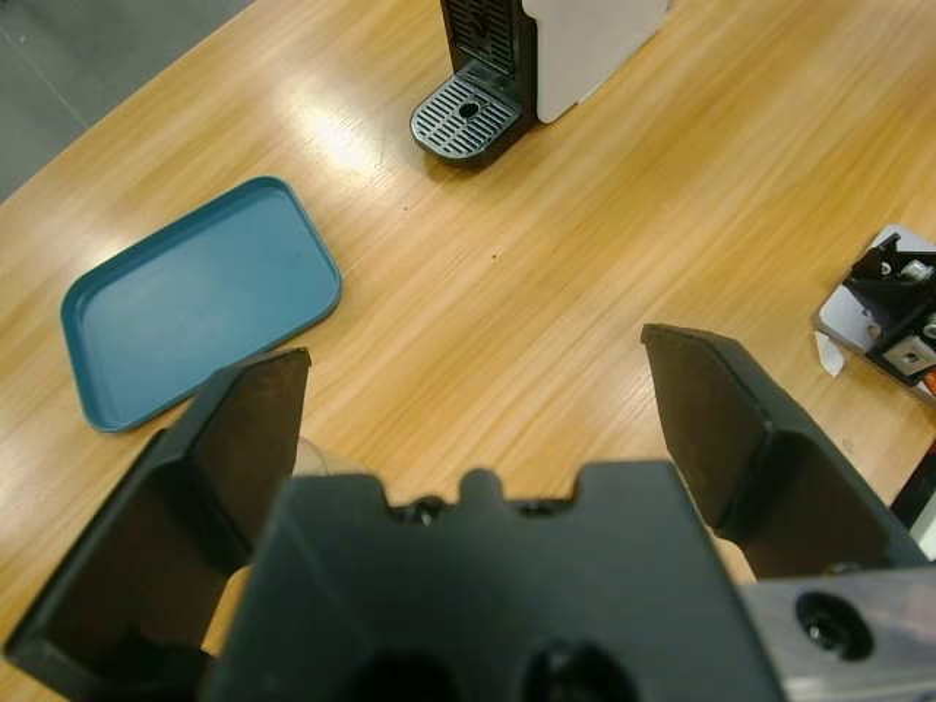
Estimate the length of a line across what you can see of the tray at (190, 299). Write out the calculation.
Actual size ≈ 24.4 cm
Edges: (74, 371), (315, 231)
Apparent size = sqrt((315 - 74)^2 + (371 - 231)^2) = 279 px
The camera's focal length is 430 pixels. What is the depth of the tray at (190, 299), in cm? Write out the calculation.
Depth = focal length * actual size / apparent size = 430 * 24.4 / 279 = 37.6 cm
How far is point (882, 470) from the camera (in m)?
0.284
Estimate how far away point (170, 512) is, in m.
0.073
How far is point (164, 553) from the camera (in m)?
0.071
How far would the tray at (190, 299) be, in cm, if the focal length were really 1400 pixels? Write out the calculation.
Depth = focal length * actual size / apparent size = 1400 * 24.4 / 279 = 122.4 cm
